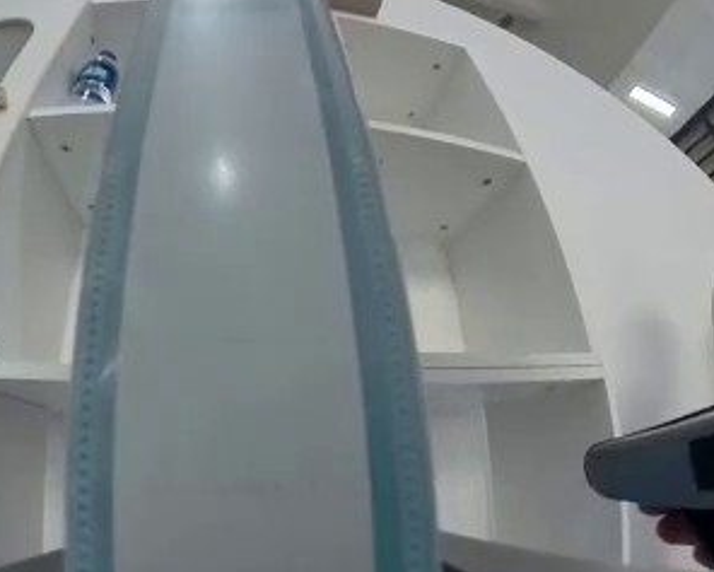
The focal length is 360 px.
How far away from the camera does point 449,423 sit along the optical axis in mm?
578

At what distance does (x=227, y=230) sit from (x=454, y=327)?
24.59 inches

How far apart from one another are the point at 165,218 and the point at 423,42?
740mm

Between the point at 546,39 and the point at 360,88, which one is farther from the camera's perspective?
the point at 546,39

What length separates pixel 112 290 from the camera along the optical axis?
58 mm

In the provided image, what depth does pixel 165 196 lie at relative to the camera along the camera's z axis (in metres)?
0.068

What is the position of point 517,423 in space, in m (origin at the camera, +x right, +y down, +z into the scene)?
(0.250, 0.200, 0.532)

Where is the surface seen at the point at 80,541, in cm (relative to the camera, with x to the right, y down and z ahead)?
(-4.5, 4.4, 4.0)

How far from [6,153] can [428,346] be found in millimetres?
653

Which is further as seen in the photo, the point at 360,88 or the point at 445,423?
the point at 360,88

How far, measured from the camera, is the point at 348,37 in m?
0.608

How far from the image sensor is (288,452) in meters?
0.058

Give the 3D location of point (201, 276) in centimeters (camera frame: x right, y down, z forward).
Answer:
(-2.9, -0.2, 6.5)

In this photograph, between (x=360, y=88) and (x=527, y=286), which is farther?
(x=360, y=88)

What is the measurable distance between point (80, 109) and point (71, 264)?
9.76 inches

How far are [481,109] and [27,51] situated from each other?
711mm

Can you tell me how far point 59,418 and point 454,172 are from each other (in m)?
0.669

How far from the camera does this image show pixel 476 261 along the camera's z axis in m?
0.637

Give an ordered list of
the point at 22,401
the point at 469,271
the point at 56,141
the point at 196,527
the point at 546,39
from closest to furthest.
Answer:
the point at 196,527 < the point at 22,401 < the point at 56,141 < the point at 469,271 < the point at 546,39

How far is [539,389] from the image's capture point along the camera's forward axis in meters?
0.435

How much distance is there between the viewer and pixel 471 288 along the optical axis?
0.642 meters

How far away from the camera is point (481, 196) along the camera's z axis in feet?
1.964

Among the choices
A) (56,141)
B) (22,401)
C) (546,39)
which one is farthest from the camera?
(546,39)
